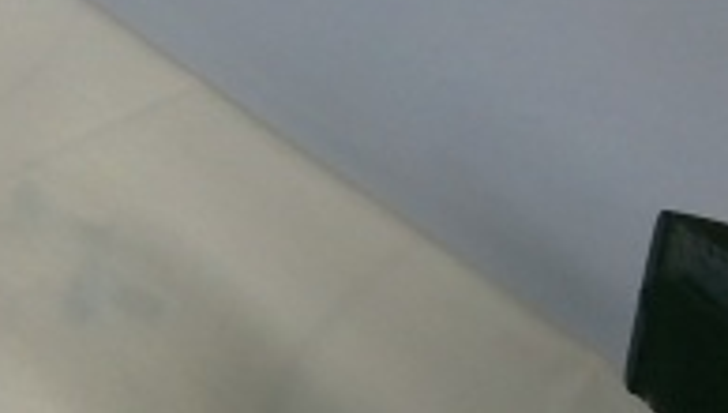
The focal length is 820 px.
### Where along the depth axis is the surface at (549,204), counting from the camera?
Maybe 0.204 meters.

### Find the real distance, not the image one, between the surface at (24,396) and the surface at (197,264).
Roughly 0.050 meters.

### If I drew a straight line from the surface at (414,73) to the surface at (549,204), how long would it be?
Just about 0.050 meters.

